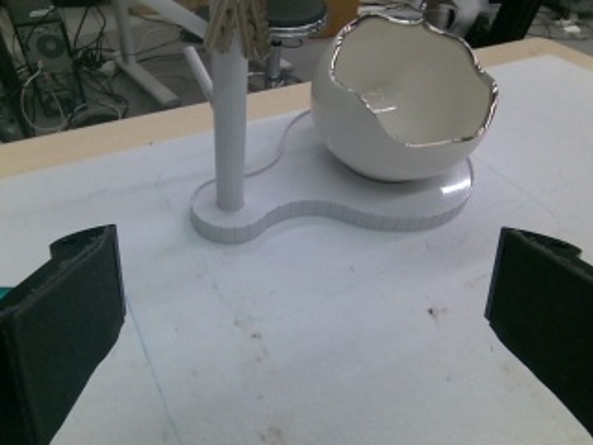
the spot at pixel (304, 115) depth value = 39.5 cm.
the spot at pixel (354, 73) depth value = 33.8 cm.
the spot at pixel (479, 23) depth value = 205.8 cm.
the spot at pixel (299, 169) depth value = 33.2 cm.
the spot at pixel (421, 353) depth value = 24.5 cm.
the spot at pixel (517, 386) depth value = 23.8 cm.
